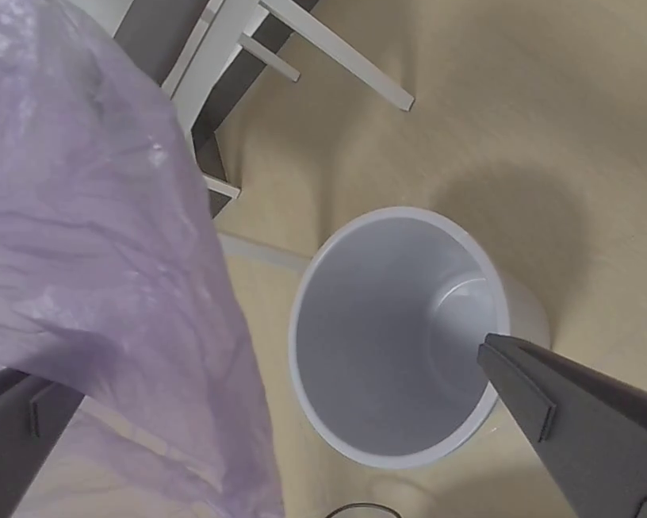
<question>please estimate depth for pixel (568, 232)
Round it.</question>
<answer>49 cm from the camera.</answer>
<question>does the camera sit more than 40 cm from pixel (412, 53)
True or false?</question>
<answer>True</answer>
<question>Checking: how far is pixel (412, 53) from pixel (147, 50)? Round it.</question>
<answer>50 cm</answer>
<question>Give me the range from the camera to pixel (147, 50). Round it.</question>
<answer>About 42 cm.</answer>
